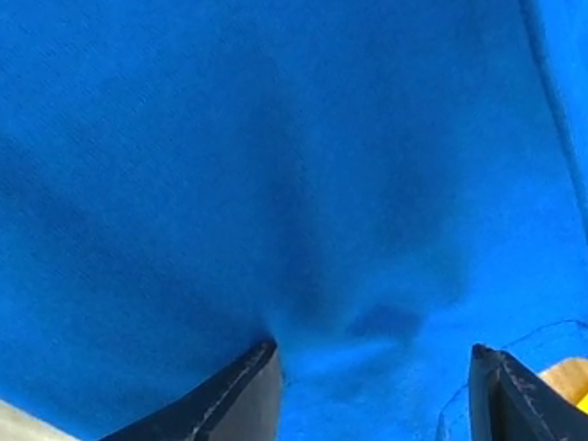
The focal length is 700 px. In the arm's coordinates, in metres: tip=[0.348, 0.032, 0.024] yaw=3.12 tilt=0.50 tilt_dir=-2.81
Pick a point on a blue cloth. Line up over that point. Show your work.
Blue cloth: at (157, 111)
Going straight down, the gripper lands at: (353, 338)
Offset right in the image ≈ -0.030 m
Offset up in the image ≈ 0.060 m
Image right, in the arm's axes = (cos(yaw), sin(yaw)) = (cos(3.12), sin(3.12)) = (-1.000, 0.022)
Image up, in the arm's axes = (-sin(yaw), cos(yaw)) = (-0.022, -1.000)
Move = offset right × image right + offset up × image up = -0.030 × (-1.000, 0.022) + 0.060 × (-0.022, -1.000) = (0.029, -0.061) m
Target = tip + move = (0.348, 0.032) + (0.029, -0.061) = (0.377, -0.029) m
Length of the move = √(0.029² + (-0.061)²) = 0.068 m
Lined up already (within 0.02 m)? 0.068 ≥ 0.02, so no
